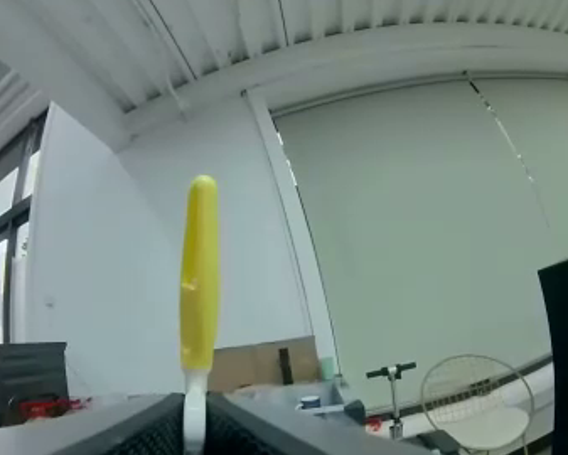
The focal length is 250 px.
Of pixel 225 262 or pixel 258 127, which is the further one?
pixel 258 127

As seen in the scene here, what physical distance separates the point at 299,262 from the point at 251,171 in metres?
0.678

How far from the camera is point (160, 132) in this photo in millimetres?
1885

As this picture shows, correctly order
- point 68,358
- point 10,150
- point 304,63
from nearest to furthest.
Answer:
1. point 68,358
2. point 304,63
3. point 10,150

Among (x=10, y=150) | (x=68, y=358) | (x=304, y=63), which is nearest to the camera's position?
(x=68, y=358)

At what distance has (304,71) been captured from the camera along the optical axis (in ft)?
6.273

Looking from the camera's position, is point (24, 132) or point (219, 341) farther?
point (24, 132)

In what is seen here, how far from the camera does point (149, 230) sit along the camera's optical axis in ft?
5.141

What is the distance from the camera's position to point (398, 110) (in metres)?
2.058

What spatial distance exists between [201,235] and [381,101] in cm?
239.1

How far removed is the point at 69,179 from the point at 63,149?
0.524 m

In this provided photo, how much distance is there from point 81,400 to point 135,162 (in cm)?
175.1

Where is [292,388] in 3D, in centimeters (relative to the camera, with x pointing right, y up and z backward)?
(7.6, -71.9, -104.9)

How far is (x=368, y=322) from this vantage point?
1499mm

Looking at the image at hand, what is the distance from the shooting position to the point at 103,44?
1.350 m

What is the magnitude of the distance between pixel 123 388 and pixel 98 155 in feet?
6.486

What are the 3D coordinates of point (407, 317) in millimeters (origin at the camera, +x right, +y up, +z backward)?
(761, -507, -1505)

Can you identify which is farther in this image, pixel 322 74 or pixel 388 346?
pixel 322 74

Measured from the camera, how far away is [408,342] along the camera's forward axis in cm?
145.0

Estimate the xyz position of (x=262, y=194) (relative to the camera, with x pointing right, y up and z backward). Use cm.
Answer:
(-13.0, 20.5, -161.2)

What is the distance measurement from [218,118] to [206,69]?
45.2cm

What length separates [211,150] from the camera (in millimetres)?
1769

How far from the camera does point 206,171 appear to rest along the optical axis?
5.611 feet
